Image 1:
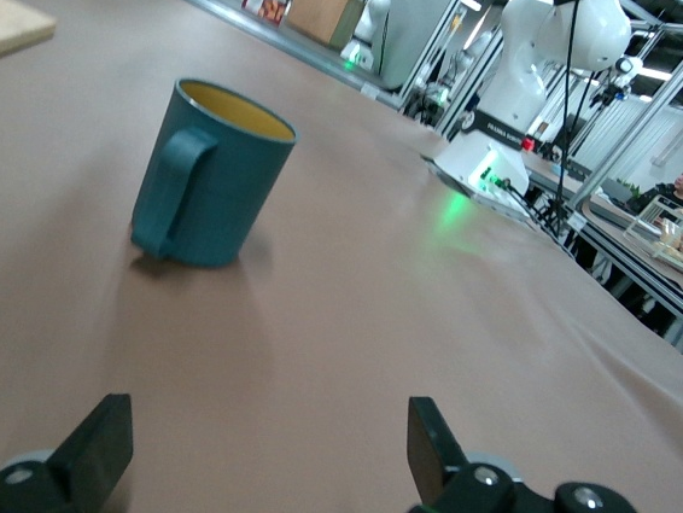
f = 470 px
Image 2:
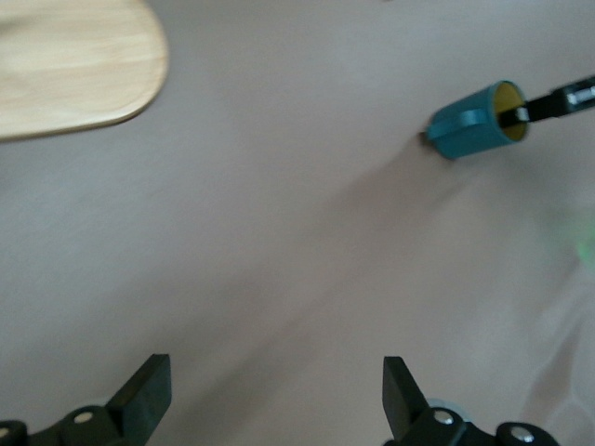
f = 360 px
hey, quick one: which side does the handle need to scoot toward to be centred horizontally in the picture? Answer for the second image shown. left
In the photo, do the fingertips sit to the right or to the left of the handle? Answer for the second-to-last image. right
